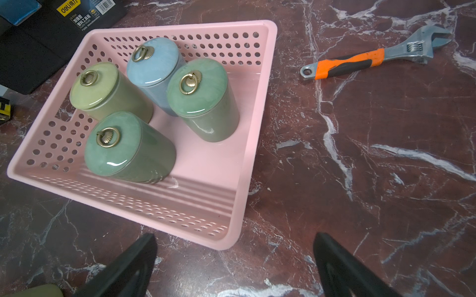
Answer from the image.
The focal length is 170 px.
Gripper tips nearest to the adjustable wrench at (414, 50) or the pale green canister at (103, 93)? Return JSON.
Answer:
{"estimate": "pale green canister"}
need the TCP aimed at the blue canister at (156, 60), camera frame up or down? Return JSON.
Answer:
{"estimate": "up"}
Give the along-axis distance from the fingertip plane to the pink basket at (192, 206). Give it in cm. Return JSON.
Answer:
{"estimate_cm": 11.9}
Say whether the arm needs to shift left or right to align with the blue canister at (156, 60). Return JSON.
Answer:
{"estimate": "left"}
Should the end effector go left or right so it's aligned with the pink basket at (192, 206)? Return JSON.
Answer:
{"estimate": "left"}
